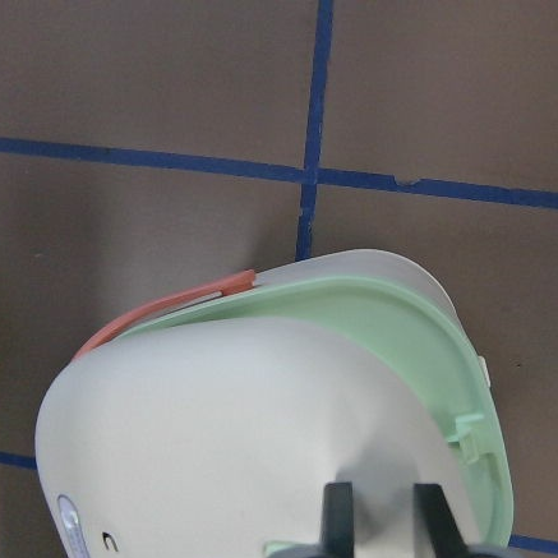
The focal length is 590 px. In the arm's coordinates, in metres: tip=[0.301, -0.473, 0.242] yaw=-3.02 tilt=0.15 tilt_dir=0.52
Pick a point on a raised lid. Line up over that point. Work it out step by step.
Raised lid: pixel (222, 436)
Spot straight below the gripper: (385, 505)
Gap right in the image ≈ -0.054 m
Gap up in the image ≈ 0.012 m
Image right, in the arm's axes = (cos(yaw), sin(yaw)) = (cos(-3.02), sin(-3.02)) = (-0.993, -0.121)
Image up, in the arm's axes = (-sin(yaw), cos(yaw)) = (0.121, -0.993)
Move = gap right × image right + gap up × image up = -0.054 × (-0.993, -0.121) + 0.012 × (0.121, -0.993) = (0.055, -0.005) m
Target = tip + move = (0.301, -0.473) + (0.055, -0.005) = (0.356, -0.478) m
Distance to move = √(0.055² + (-0.005)²) = 0.055 m
Lined up to begin with (within 0.02 m)? 0.055 ≥ 0.02, so no
